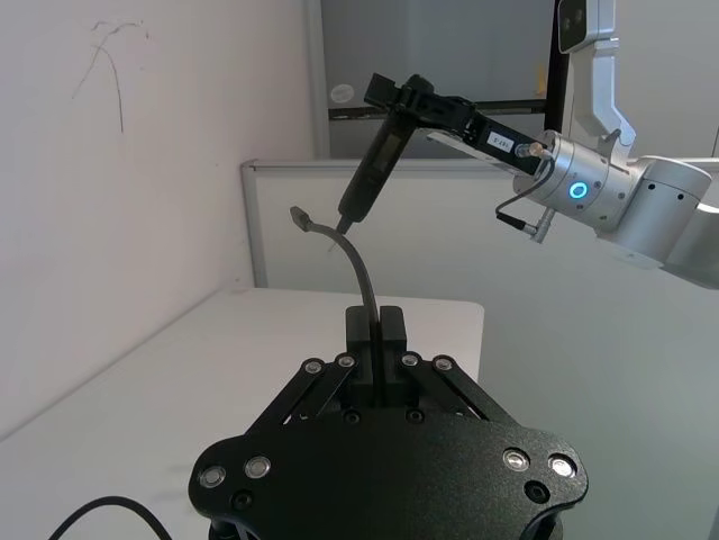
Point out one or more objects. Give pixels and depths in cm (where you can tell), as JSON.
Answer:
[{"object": "cable", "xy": [356, 264]}, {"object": "partition", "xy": [448, 225], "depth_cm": 96.3}]

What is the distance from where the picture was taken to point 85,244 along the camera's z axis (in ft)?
2.102

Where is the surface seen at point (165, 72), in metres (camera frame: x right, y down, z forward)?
(-0.339, -0.350, 0.770)

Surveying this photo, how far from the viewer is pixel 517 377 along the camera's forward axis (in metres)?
1.016

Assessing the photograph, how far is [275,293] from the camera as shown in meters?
1.030

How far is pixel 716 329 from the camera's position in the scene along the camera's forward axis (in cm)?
86.1

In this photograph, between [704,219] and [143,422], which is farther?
[143,422]

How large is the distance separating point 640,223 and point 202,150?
31.19 inches

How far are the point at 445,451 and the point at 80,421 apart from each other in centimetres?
62.2

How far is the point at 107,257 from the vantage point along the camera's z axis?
26.87 inches

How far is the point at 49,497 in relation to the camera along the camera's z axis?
44.9 cm

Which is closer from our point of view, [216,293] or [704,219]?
[704,219]

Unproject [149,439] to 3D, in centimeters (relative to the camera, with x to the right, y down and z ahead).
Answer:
(-25.9, 20.8, 54.6)

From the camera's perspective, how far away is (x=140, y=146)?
73.1 centimetres

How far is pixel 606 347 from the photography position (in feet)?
3.069

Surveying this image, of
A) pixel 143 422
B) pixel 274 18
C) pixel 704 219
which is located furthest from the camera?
pixel 274 18

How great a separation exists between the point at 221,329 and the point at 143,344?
142mm

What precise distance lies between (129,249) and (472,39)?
1.103 m
